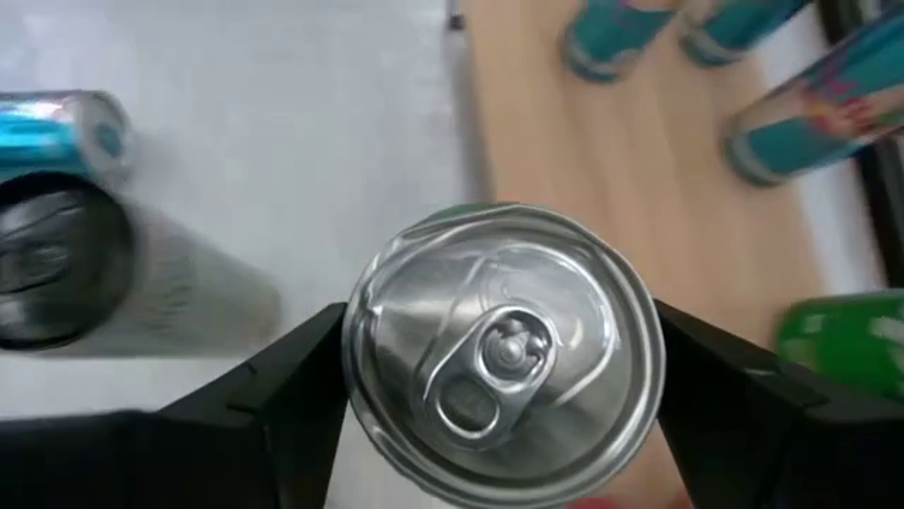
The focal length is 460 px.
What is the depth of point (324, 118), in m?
0.316
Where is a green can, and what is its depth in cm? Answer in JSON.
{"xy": [839, 331], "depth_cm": 21.9}
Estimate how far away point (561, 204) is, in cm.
27.0
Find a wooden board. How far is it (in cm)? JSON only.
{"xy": [603, 153], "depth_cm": 28.0}
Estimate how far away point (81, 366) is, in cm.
26.9
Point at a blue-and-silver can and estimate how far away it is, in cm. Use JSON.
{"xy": [834, 110], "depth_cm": 21.4}
